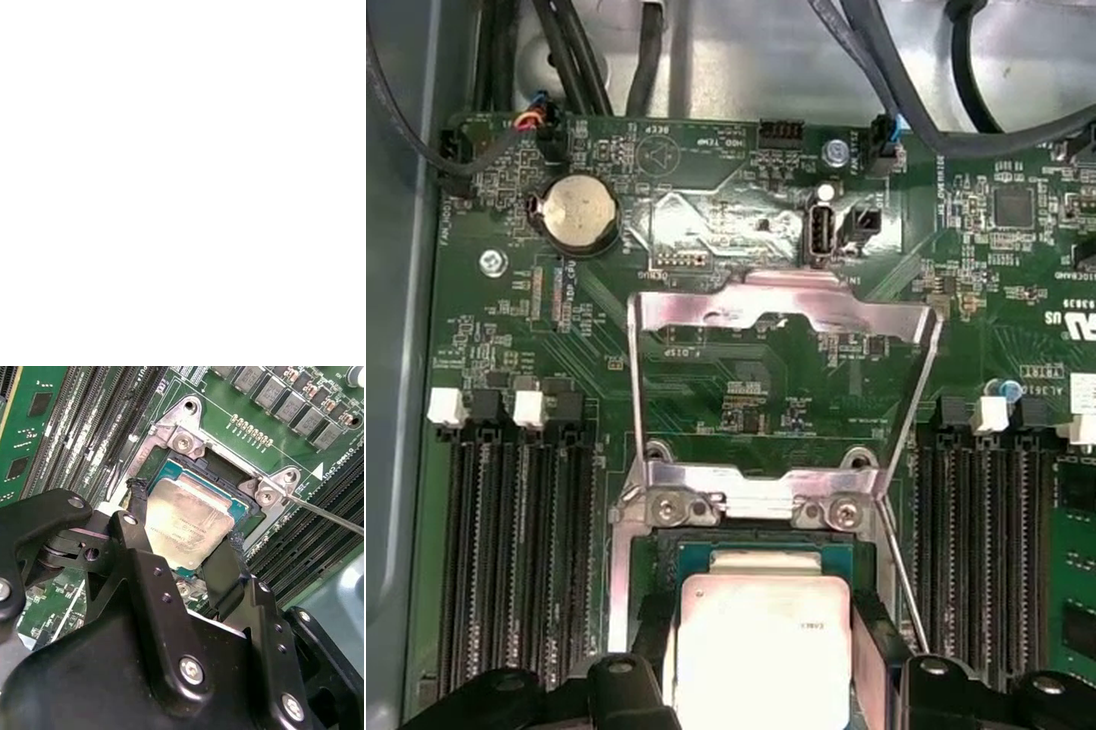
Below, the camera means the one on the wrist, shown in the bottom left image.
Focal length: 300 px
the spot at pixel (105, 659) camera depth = 6.1 cm
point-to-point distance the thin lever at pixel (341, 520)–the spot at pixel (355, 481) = 4.5 cm
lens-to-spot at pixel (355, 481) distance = 14.5 cm
